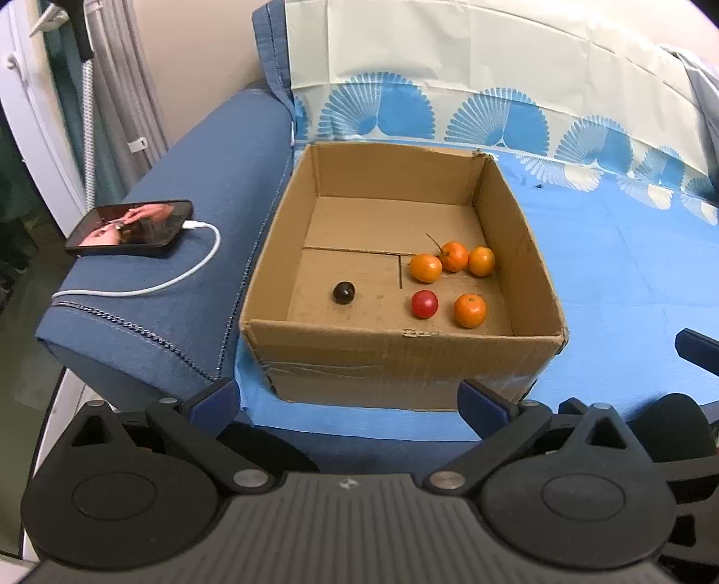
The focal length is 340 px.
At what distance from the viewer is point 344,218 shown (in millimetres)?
500

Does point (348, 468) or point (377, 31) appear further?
point (377, 31)

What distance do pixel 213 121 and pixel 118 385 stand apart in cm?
49.2

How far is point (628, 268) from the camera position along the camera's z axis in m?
0.45

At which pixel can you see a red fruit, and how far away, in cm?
[425,303], 36.7 cm

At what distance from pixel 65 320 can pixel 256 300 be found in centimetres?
19.0

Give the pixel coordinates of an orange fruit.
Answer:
(470, 310)

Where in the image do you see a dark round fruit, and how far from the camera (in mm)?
(344, 292), 386 mm

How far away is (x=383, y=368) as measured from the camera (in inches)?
11.18

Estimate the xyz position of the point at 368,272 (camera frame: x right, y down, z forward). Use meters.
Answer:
(0.021, -0.038, 0.432)

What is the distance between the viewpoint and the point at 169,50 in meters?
0.67

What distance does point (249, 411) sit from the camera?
334 millimetres

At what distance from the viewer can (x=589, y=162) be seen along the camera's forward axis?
65.9cm

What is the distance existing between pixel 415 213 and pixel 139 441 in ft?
1.62

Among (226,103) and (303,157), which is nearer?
(303,157)

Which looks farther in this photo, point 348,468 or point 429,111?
point 429,111

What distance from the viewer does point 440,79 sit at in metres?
0.59

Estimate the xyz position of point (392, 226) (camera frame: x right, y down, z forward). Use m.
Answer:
(0.060, -0.112, 0.488)

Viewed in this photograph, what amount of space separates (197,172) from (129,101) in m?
0.61

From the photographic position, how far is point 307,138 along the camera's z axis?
0.68 metres

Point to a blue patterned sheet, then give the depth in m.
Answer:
[629,270], 0.449 m

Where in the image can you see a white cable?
(177, 280)

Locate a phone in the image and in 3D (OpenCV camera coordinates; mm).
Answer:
(130,228), at (-231, -76, 289)
